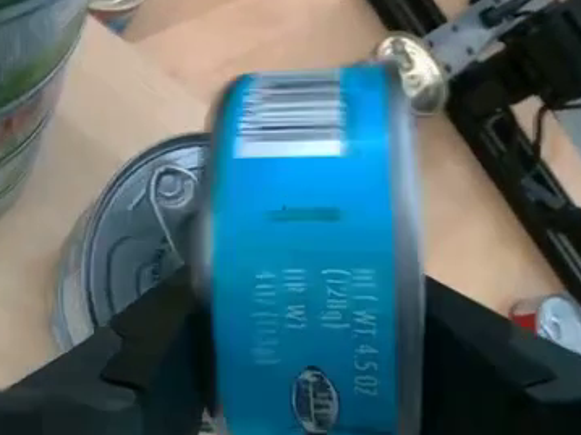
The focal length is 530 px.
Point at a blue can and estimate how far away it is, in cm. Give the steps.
Position in the image: (306, 262)
Opposite edges: (195, 280), (422, 266)
Size in the image = sqrt((422 - 195)^2 + (280 - 266)^2) = 227 px
Actual size ≈ 3.4 cm
Distance from the camera = focal length * actual size / size in the image = 530 * 3.4 / 227 = 7.9 cm
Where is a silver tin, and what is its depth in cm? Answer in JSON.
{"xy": [127, 238], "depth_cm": 13.4}
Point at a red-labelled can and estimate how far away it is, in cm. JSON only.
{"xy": [551, 317], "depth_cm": 48.3}
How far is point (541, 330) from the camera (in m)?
0.472
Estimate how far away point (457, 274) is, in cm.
48.5
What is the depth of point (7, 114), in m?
0.102
